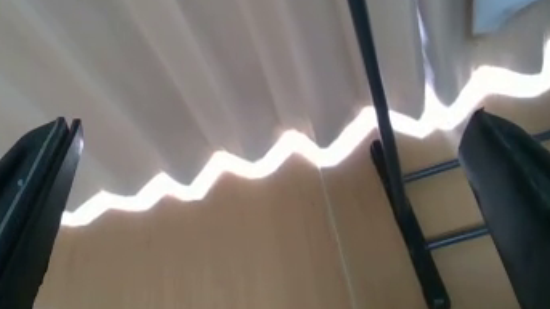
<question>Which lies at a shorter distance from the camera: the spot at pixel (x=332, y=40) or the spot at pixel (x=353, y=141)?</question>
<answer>The spot at pixel (x=332, y=40) is the nearer one.</answer>
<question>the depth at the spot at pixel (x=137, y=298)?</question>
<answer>It's 1224 mm away.</answer>
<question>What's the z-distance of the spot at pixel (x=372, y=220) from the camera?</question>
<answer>About 1153 mm.</answer>
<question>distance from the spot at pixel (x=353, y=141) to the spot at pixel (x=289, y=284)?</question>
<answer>Straight line: 371 mm.</answer>
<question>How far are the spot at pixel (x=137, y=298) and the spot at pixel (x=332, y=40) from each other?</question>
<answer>That's roughly 732 mm.</answer>
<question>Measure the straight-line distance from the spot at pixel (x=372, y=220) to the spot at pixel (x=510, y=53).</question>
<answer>Close to 462 mm.</answer>
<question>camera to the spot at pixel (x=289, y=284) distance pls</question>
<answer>Looks like 1130 mm.</answer>
